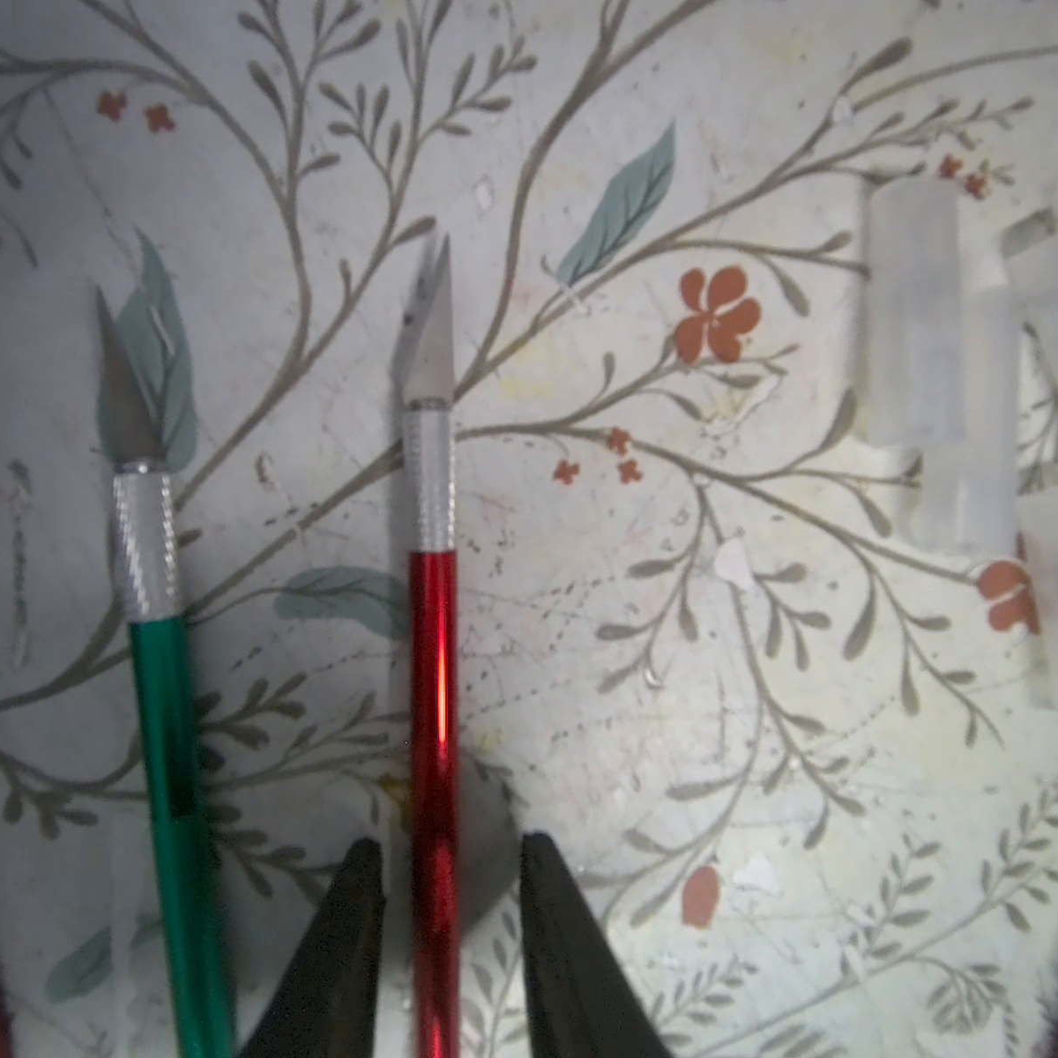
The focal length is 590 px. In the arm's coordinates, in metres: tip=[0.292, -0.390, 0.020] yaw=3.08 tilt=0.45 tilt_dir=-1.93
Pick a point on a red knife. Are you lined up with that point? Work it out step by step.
Red knife: at (436, 698)
Spot straight below the gripper: (446, 863)
Offset right in the image: about -0.002 m
Offset up in the image: about 0.026 m
Image right, in the arm's axes = (cos(yaw), sin(yaw)) = (cos(3.08), sin(3.08)) = (-0.998, 0.062)
Image up, in the arm's axes = (-sin(yaw), cos(yaw)) = (-0.062, -0.998)
Move = offset right * image right + offset up * image up = -0.002 * (-0.998, 0.062) + 0.026 * (-0.062, -0.998) = (0.000, -0.026) m
New position = tip + move = (0.292, -0.390) + (0.000, -0.026) = (0.292, -0.416) m
Length of the move = sqrt(0.000^2 + (-0.026)^2) = 0.026 m
Lined up (within 0.02 m)? 0.026 >= 0.02, so no
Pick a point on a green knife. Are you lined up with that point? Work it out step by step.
Green knife: at (163, 698)
Spot straight below the gripper: (446, 863)
Offset right in the image: about -0.041 m
Offset up in the image: about 0.029 m
Image right, in the arm's axes = (cos(yaw), sin(yaw)) = (cos(3.08), sin(3.08)) = (-0.998, 0.062)
Image up, in the arm's axes = (-sin(yaw), cos(yaw)) = (-0.062, -0.998)
Move = offset right * image right + offset up * image up = -0.041 * (-0.998, 0.062) + 0.029 * (-0.062, -0.998) = (0.039, -0.031) m
New position = tip + move = (0.292, -0.390) + (0.039, -0.031) = (0.331, -0.421) m
Length of the move = sqrt(0.039^2 + (-0.031)^2) = 0.050 m
Lined up (within 0.02 m)? 0.050 >= 0.02, so no
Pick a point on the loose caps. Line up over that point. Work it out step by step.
Loose caps: at (912, 310)
Spot straight below the gripper: (446, 863)
Offset right in the image: about 0.079 m
Offset up in the image: about 0.084 m
Image right, in the arm's axes = (cos(yaw), sin(yaw)) = (cos(3.08), sin(3.08)) = (-0.998, 0.062)
Image up, in the arm's axes = (-sin(yaw), cos(yaw)) = (-0.062, -0.998)
Move = offset right * image right + offset up * image up = 0.079 * (-0.998, 0.062) + 0.084 * (-0.062, -0.998) = (-0.084, -0.079) m
New position = tip + move = (0.292, -0.390) + (-0.084, -0.079) = (0.208, -0.469) m
Length of the move = sqrt((-0.084)^2 + (-0.079)^2) = 0.115 m
Lined up before the move (within 0.02 m)? 0.115 >= 0.02, so no
